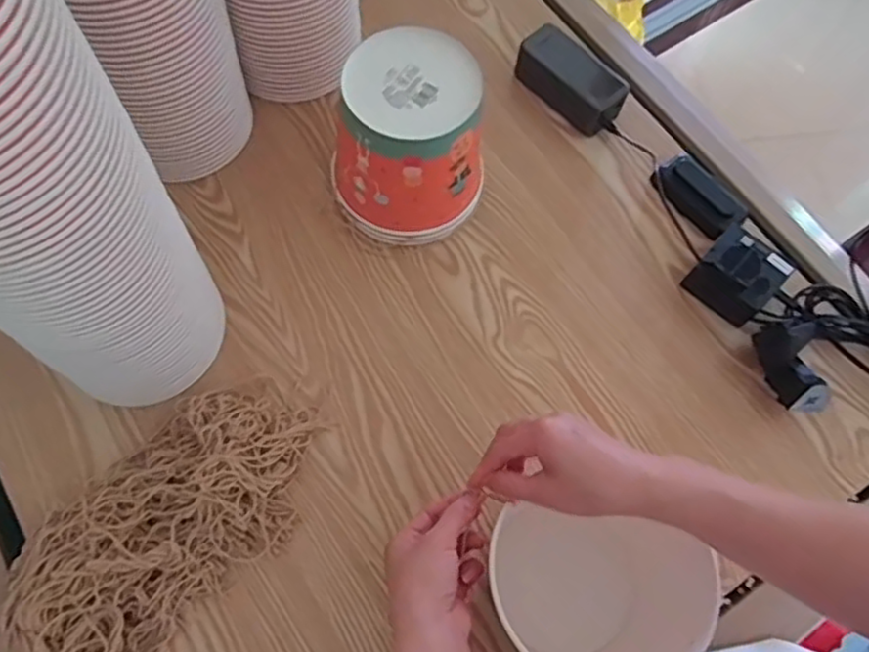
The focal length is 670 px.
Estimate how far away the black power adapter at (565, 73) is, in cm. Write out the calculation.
Edges: (523, 39), (616, 117)
True span ≈ 14.2 cm
Span in pixels = √((616 − 523)² + (117 − 39)²) = 121 px
Distance from the camera = focal length × true span / span in pixels = 670 × 14.2 / 121 = 78.6 cm
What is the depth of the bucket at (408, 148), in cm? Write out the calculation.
Edges: (408, 26), (408, 243)
True span ≈ 21.9 cm
Span in pixels = 243 − 26 = 217 px
Distance from the camera = focal length × true span / span in pixels = 670 × 21.9 / 217 = 67.6 cm
